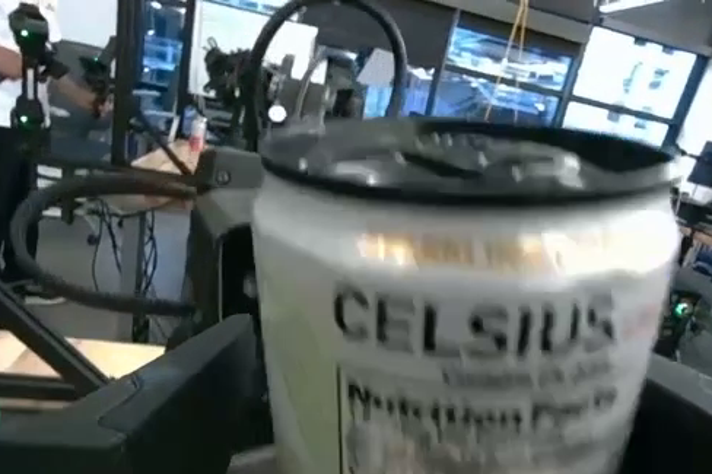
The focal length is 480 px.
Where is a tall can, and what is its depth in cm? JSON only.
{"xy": [464, 241], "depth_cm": 4.9}
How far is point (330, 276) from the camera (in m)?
0.053
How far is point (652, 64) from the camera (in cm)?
434.9
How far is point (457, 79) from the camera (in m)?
4.345
